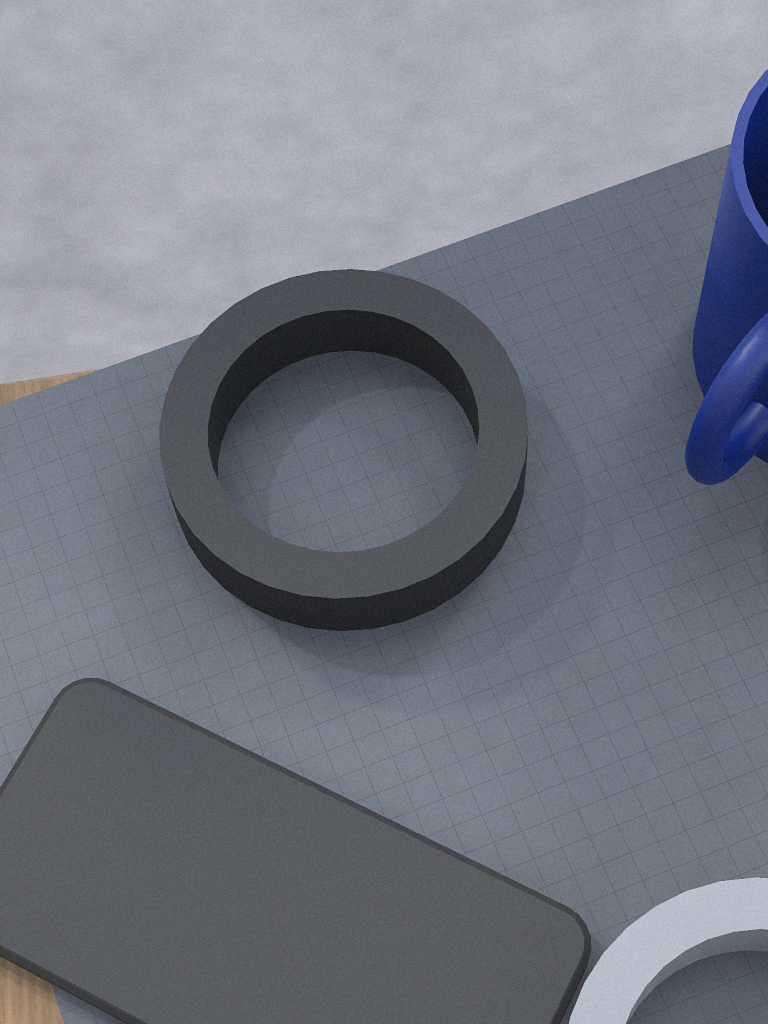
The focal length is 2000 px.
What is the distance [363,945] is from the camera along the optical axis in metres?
0.513

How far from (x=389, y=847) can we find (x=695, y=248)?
20.9 centimetres

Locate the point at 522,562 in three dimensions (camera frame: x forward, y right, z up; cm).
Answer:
(56.5, 3.9, -1.4)

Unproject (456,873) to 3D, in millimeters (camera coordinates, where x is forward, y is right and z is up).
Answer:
(520, 19, -94)

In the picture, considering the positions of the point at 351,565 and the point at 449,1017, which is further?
the point at 351,565

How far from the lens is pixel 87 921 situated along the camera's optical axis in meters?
0.518

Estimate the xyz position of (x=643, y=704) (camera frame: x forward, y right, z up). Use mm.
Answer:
(546, 71, -53)

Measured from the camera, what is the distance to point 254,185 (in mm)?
1059

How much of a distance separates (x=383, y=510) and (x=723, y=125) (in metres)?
0.570

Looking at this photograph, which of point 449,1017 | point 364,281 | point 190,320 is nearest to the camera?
point 449,1017

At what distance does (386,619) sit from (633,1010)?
4.92 inches

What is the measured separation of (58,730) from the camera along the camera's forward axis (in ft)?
1.774

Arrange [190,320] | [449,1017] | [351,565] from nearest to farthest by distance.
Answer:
1. [449,1017]
2. [351,565]
3. [190,320]

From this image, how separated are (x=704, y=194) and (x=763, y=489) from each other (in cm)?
10.1

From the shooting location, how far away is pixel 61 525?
576mm

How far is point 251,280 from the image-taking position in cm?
114.3

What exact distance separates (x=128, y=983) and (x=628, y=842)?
5.34 inches

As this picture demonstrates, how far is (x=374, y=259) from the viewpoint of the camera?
1.142 metres

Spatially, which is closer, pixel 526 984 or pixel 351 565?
pixel 526 984

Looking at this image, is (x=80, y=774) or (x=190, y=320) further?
(x=190, y=320)

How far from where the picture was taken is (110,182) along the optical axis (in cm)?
103.7

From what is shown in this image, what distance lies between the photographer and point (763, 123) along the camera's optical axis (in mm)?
530

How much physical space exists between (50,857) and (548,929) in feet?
0.432
